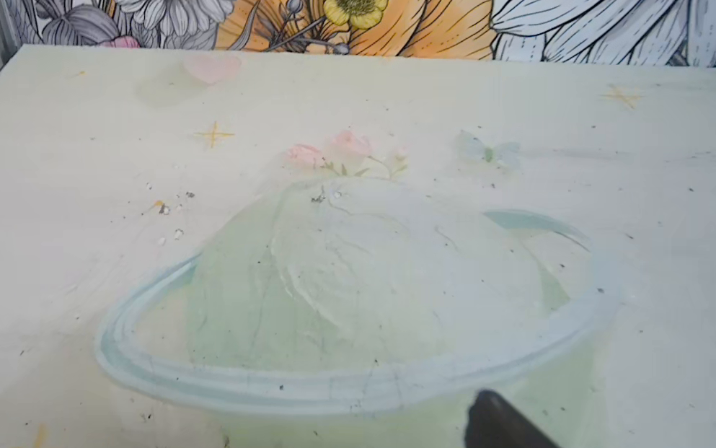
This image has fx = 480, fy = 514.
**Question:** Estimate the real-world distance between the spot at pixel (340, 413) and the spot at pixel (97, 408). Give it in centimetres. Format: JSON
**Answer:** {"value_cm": 10.6}

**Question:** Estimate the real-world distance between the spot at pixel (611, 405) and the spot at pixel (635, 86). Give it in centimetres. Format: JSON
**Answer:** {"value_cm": 29.8}

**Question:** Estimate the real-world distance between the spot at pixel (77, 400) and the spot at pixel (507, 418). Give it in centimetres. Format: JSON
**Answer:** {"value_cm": 18.7}

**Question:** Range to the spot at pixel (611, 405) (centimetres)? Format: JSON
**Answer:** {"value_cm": 26.0}

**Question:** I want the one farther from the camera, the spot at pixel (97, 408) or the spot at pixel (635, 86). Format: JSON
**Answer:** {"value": "spot at pixel (635, 86)"}

